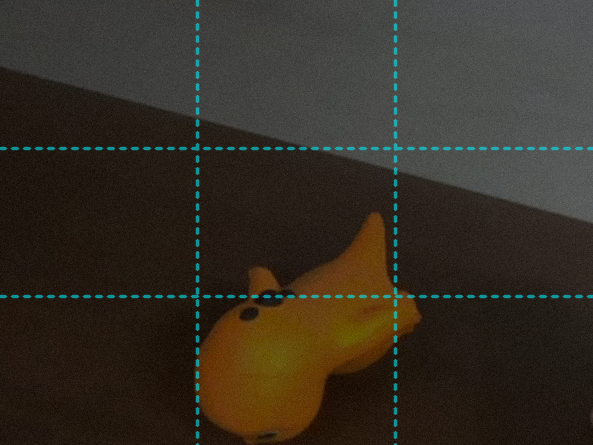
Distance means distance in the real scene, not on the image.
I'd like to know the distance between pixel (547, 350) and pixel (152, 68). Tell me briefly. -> About 44.9 cm.
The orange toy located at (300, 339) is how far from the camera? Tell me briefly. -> About 28.9 cm.
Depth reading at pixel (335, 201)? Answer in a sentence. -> The camera is 54.6 cm from pixel (335, 201).
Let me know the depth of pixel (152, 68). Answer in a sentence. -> I'd say 63.6 cm.
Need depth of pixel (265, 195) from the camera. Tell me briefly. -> Estimated at 53.2 cm.
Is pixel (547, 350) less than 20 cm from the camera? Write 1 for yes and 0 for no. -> 0
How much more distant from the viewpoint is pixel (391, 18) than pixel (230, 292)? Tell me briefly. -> Close to 16.2 cm.
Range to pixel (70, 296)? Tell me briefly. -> Depth: 37.5 cm.
